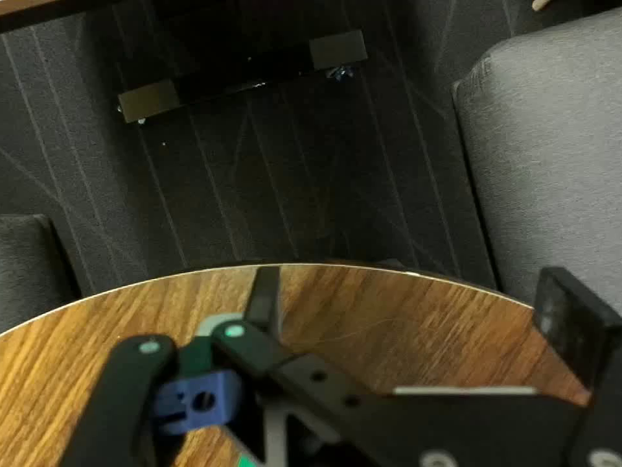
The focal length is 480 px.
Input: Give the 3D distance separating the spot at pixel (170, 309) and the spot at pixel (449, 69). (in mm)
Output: 908 mm
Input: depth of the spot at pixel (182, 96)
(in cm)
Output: 102.6 cm
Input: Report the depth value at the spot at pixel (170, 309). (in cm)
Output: 28.1 cm
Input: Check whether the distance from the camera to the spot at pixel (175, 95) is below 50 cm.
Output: No
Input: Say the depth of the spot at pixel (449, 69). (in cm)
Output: 100.6 cm
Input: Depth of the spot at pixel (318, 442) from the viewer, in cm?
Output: 8.7 cm
